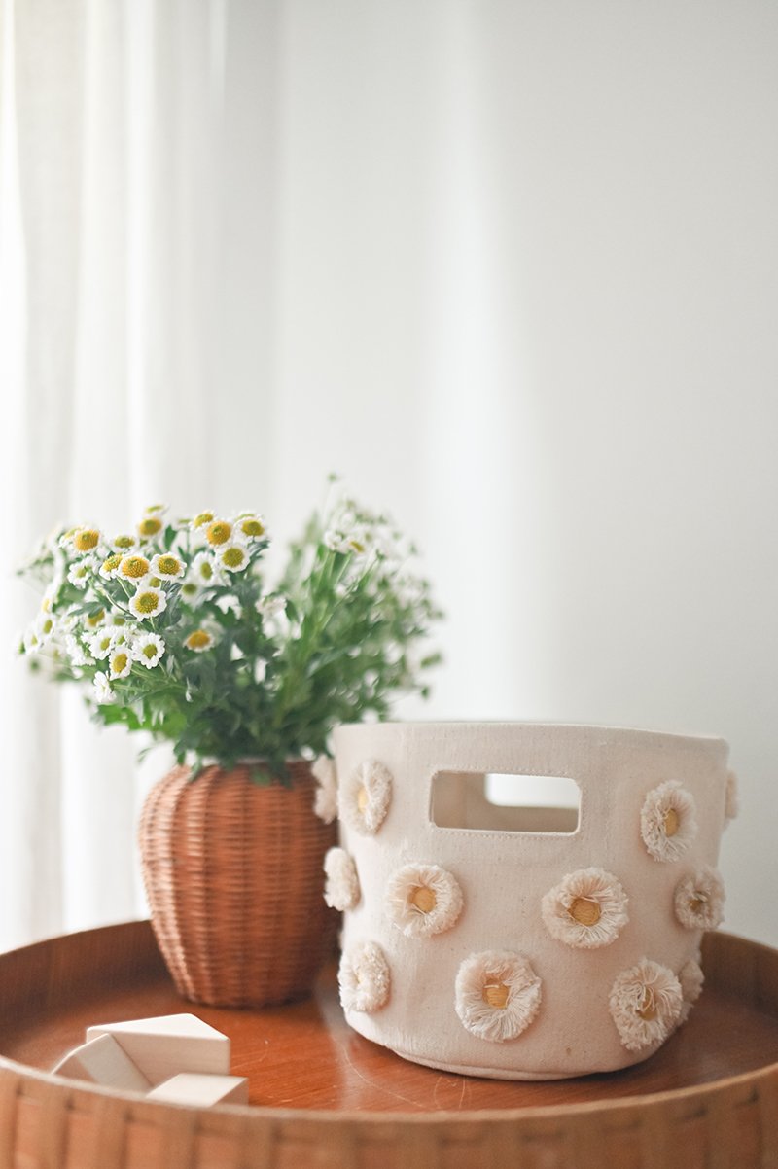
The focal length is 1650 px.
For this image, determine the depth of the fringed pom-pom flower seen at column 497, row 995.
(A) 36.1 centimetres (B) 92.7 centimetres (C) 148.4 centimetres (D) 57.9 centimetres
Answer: B
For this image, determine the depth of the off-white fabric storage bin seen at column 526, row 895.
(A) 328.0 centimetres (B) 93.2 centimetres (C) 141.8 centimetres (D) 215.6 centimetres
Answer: B
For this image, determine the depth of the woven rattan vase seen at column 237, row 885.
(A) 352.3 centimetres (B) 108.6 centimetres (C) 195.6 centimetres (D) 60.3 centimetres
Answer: B
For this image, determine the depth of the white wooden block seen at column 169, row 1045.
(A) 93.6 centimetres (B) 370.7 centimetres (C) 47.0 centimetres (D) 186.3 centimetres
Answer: A
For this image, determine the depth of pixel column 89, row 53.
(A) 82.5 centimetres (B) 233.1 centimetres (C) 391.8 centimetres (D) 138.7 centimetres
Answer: D
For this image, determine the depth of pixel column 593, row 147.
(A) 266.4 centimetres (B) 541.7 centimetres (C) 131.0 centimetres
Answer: C
